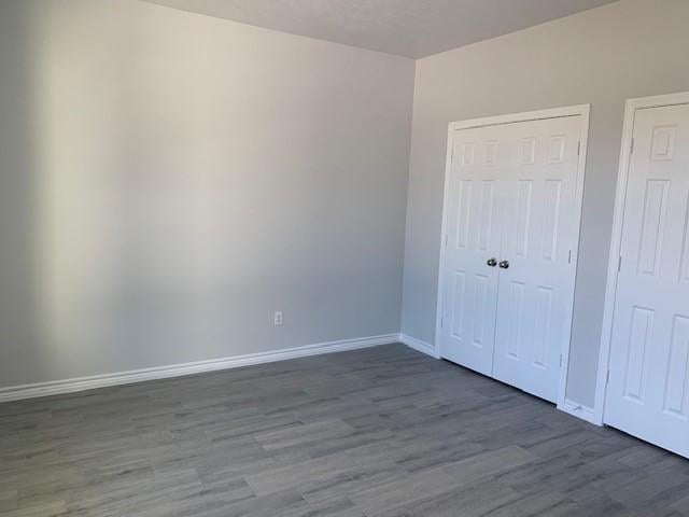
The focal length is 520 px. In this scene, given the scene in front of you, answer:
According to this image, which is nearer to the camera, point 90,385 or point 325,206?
point 90,385

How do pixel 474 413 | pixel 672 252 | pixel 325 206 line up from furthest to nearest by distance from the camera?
1. pixel 325 206
2. pixel 474 413
3. pixel 672 252

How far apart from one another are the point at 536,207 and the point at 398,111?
1.71 m

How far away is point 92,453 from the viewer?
2.82 meters

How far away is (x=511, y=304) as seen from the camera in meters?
4.02

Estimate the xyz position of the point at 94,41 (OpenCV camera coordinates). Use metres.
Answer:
(-1.69, -1.47, 3.49)

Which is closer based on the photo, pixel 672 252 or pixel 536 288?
pixel 672 252

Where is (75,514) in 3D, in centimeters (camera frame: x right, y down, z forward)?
(-120, 114, 230)

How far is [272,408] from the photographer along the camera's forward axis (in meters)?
3.51

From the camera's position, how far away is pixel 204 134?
3.93 metres

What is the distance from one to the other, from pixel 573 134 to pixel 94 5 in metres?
3.35

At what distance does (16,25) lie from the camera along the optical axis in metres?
3.27

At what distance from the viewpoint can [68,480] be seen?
2.56m

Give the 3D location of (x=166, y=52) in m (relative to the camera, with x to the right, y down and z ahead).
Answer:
(-1.29, -1.49, 3.73)

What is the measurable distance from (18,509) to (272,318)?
2.36 meters

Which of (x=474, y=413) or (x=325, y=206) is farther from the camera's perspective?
(x=325, y=206)

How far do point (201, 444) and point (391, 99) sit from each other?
335cm

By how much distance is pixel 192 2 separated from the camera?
357 centimetres

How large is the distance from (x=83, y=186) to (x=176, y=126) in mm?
781

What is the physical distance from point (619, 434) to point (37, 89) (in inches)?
171

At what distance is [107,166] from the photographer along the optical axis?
3621mm

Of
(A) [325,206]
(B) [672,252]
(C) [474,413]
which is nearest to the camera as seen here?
(B) [672,252]

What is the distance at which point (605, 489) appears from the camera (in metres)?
2.67
